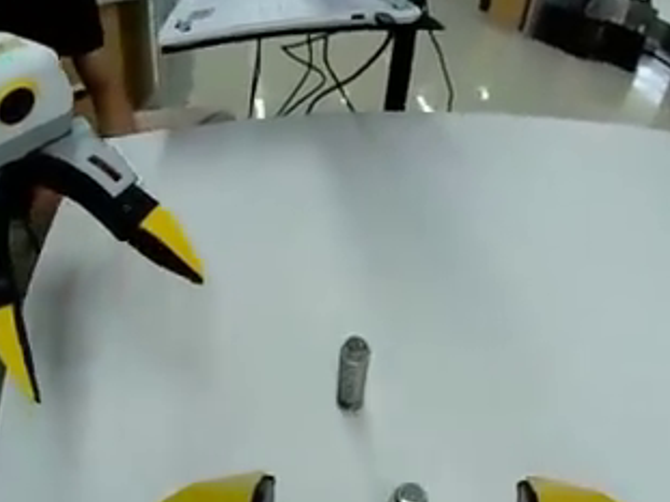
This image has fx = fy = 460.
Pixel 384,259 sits 14.2 inches from the camera.
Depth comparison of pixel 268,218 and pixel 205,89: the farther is pixel 205,89.
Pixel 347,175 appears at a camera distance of 17.8 inches.
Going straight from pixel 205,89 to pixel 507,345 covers 103.8 inches.
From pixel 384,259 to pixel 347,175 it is 4.9 inches.
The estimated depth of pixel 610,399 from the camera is 10.4 inches.
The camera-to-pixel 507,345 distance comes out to 11.8 inches.
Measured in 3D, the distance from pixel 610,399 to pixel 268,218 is 12.1 inches.
